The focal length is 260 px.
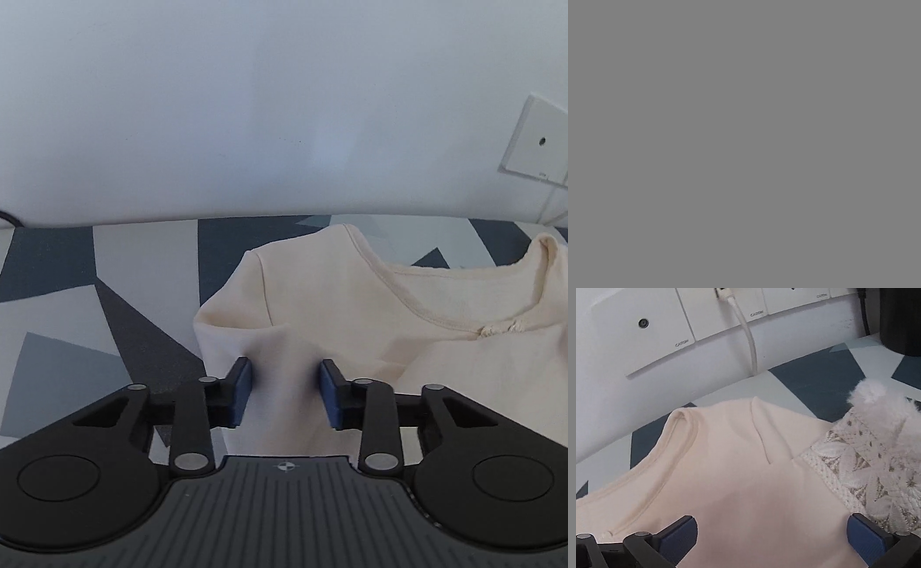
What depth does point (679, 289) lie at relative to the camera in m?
0.23

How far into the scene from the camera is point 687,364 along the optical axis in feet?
0.93

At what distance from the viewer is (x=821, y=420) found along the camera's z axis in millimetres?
224

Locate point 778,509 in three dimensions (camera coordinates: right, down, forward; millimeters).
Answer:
(20, 55, 173)

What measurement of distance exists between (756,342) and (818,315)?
0.280 ft

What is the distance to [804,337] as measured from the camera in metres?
0.31

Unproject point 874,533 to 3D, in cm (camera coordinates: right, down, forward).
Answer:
(5.2, 4.3, 9.6)

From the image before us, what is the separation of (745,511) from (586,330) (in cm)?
23.2

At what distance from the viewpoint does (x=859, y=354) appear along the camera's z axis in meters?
0.29

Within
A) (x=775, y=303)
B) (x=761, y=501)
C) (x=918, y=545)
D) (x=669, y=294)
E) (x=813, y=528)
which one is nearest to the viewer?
(x=918, y=545)

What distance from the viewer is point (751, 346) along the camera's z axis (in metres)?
0.27

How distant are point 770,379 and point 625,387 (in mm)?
162

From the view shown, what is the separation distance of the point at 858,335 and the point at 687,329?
224 mm

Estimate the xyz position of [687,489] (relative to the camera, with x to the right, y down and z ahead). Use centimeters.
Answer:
(-4.9, 4.9, 20.5)

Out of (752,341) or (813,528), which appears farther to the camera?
(752,341)

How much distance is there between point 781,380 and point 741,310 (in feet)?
0.29

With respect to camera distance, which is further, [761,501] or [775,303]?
[775,303]

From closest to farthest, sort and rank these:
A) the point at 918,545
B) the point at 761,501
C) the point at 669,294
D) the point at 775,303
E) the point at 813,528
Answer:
the point at 918,545
the point at 813,528
the point at 761,501
the point at 669,294
the point at 775,303

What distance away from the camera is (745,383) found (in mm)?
300

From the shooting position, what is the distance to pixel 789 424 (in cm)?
22.4

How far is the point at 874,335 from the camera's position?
0.32 metres

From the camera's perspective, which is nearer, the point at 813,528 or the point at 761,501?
the point at 813,528

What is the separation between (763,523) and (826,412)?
0.12 meters
